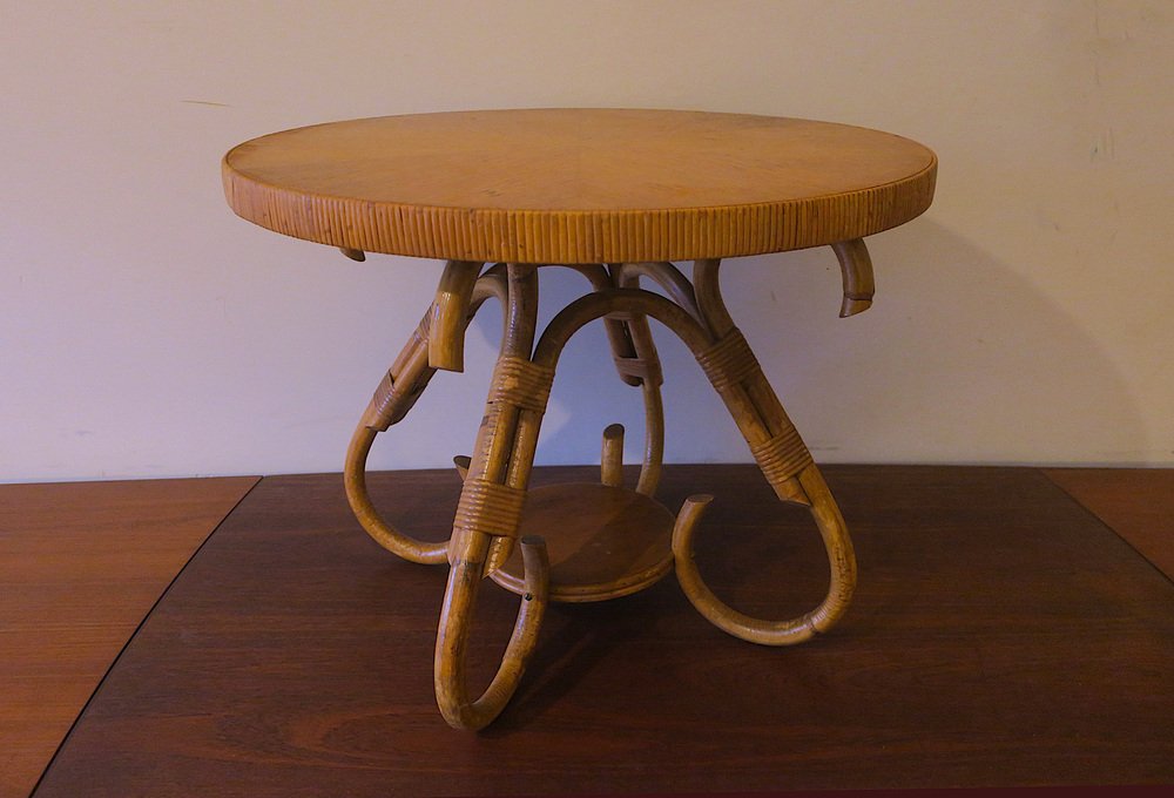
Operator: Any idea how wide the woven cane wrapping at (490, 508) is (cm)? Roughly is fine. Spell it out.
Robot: five centimetres
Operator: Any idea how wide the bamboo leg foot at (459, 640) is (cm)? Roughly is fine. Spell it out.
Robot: eight centimetres
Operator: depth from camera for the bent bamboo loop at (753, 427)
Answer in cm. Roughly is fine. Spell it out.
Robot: one hundred thirty-one centimetres
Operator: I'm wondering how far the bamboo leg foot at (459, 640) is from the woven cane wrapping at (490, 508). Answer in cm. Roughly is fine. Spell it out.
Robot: eleven centimetres
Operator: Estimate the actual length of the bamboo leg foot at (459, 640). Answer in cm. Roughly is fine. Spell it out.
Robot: seventeen centimetres
